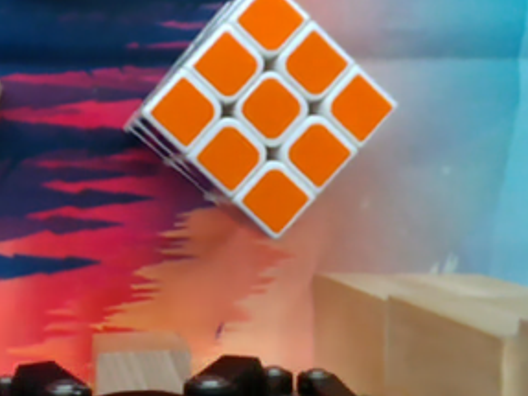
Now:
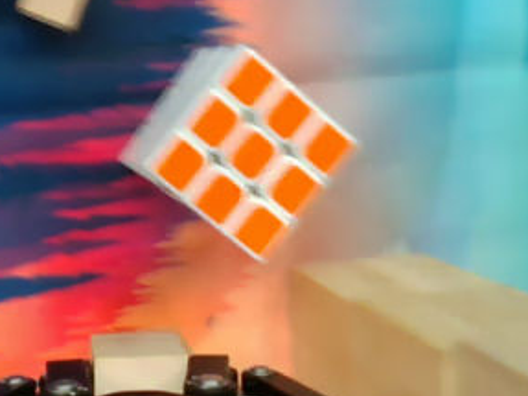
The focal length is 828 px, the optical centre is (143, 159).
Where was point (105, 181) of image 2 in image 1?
[105, 153]
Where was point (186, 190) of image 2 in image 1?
[192, 145]
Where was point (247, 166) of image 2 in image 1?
[266, 123]
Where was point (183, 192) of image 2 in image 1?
[187, 147]
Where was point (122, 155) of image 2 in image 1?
[125, 123]
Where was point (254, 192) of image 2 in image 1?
[273, 154]
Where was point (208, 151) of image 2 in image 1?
[221, 101]
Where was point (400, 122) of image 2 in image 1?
[450, 112]
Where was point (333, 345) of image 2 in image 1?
[360, 354]
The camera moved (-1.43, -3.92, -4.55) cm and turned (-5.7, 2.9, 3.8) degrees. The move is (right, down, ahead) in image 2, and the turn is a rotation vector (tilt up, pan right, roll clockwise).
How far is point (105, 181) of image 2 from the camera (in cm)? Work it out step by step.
Same point in image 1: (105, 153)
Lens distortion: small
Corrected for the turn = (105, 153) rotated by (5.7, -2.9, -3.8) degrees = (59, 74)
Shift in y = 74 - 181 = -107 px
Pixels from centre = 74 - 159 = -85 px
Depth = (focal length * move down - pixels from centre * move ahead) / shift = (828 * (-3.92) - (-85) * (-4.55)) / (-107) = (-3245.76 - 386.75) / (-107) = -3632.51 / (-107) = 33.9 cm
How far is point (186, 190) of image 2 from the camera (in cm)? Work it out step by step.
Same point in image 1: (192, 145)
Lens distortion: small
Corrected for the turn = (192, 145) rotated by (5.7, -2.9, -3.8) degrees = (146, 60)
Shift in y = 60 - 190 = -130 px
Pixels from centre = 60 - 159 = -99 px
Depth = (focal length * move down - pixels from centre * move ahead) / shift = (828 * (-3.92) - (-99) * (-4.55)) / (-130) = (-3245.76 - 450.45) / (-130) = -3696.21 / (-130) = 28.4 cm
